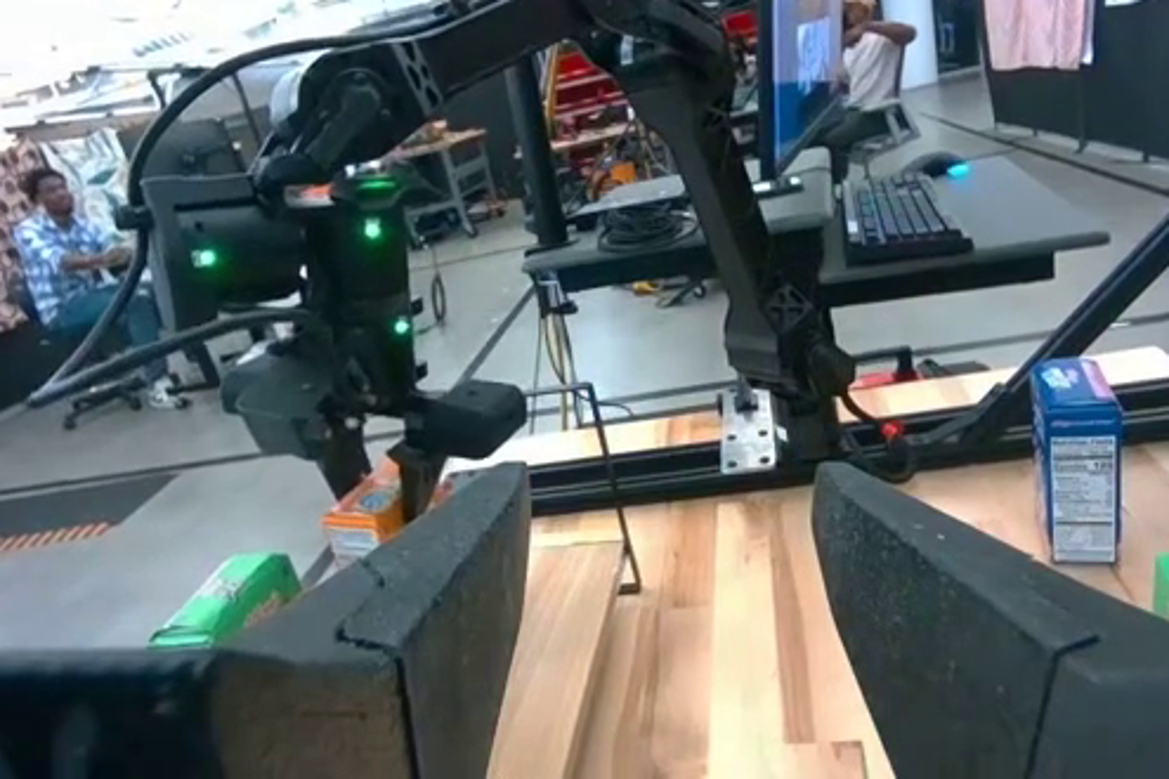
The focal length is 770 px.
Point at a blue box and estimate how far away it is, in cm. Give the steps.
Pixel: (1078, 414)
Edge pixels: (1073, 358), (1085, 563)
Size in pixels = √((1085 − 1073)² + (563 − 358)²) = 205 px
Real size ≈ 13.9 cm
Depth = focal length × real size / size in pixels = 770 × 13.9 / 205 = 52.2 cm
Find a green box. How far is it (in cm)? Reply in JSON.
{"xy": [253, 586], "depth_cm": 41.8}
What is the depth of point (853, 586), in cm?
9.1
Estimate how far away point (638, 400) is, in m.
3.02
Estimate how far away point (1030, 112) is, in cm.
545.4
